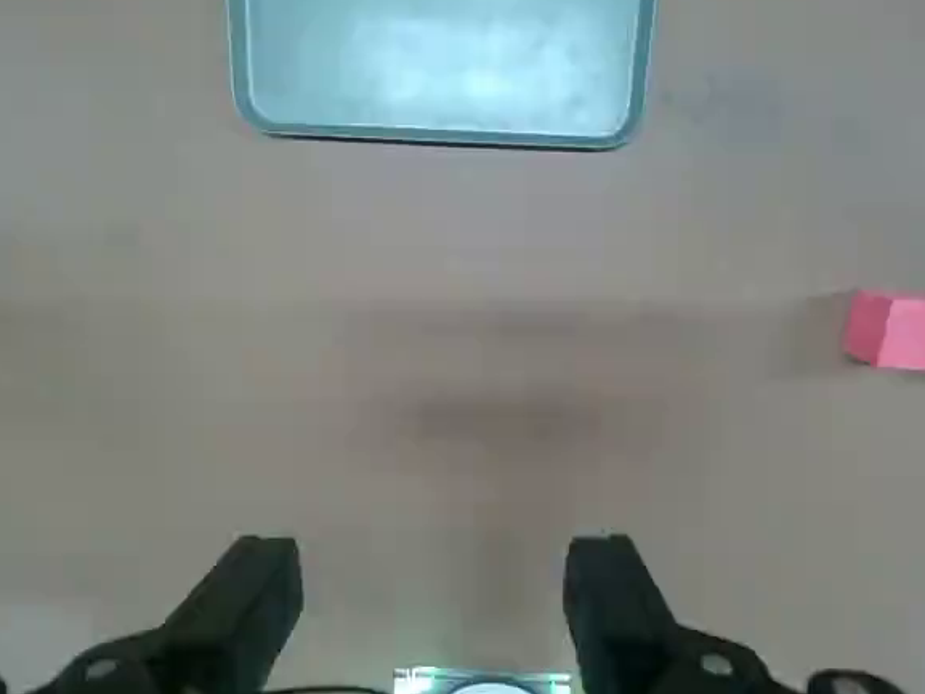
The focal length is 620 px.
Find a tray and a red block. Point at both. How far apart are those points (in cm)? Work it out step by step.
Tray: pixel (440, 53), depth ~ 52.2 cm
Red block: pixel (895, 330), depth ~ 51.6 cm
Offset in the image plane ~ 44.9 cm
Depth offset = 52.2 - 51.6 = 0.6 cm
Total distance = sqrt(offset in the image plane**2 + depth offset**2) = sqrt(44.9**2 + 0.6**2) = 44.9 cm
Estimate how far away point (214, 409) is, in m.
0.618
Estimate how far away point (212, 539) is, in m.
0.658
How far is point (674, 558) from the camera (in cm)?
64.6
